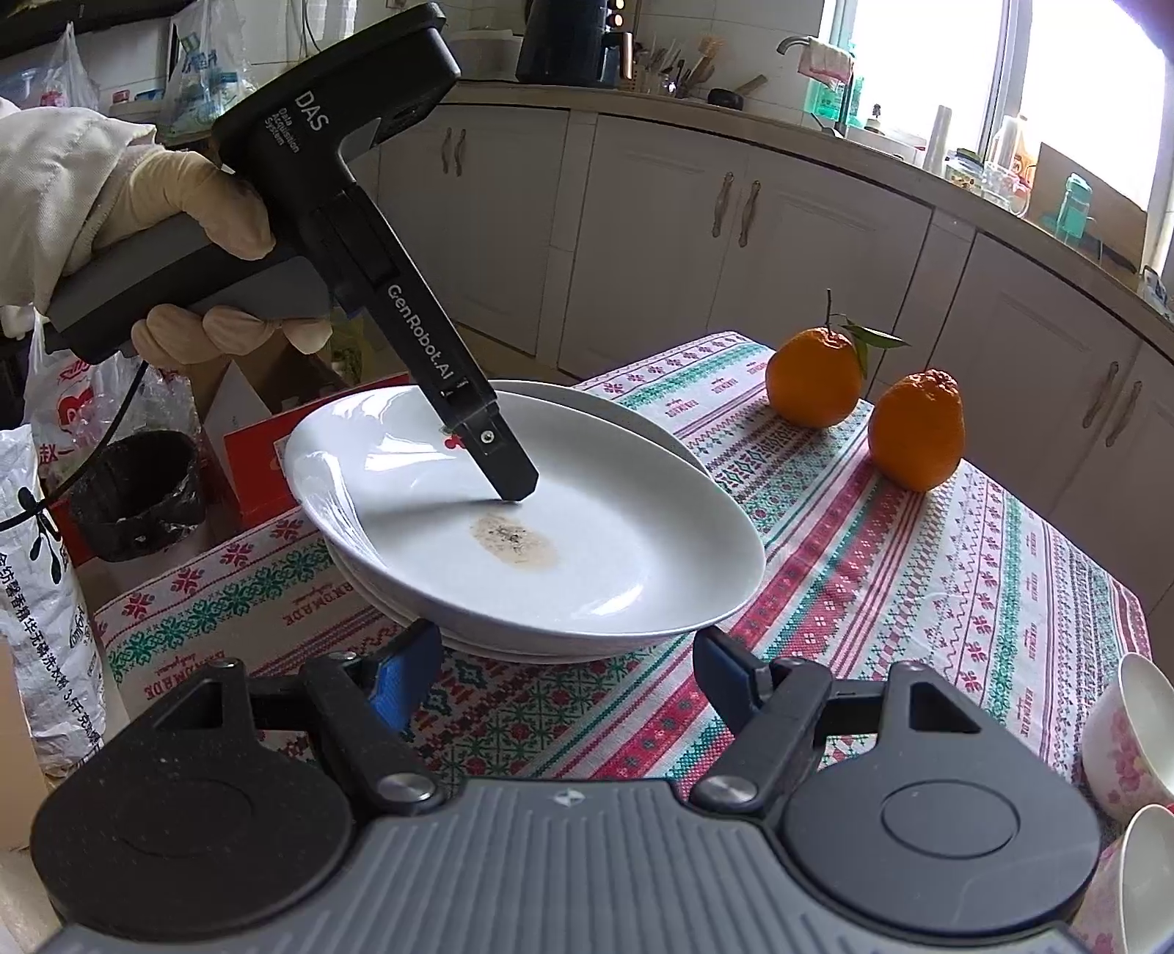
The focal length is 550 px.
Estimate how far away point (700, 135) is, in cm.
90.3
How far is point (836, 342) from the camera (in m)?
0.374
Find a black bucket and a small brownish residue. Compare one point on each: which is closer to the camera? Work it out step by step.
Black bucket: pixel (124, 488), depth ≈ 72.7 cm
Small brownish residue: pixel (511, 541), depth ≈ 18.7 cm
Comparison: 18.7 < 72.7
Closer to the camera: small brownish residue
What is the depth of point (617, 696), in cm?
20.9
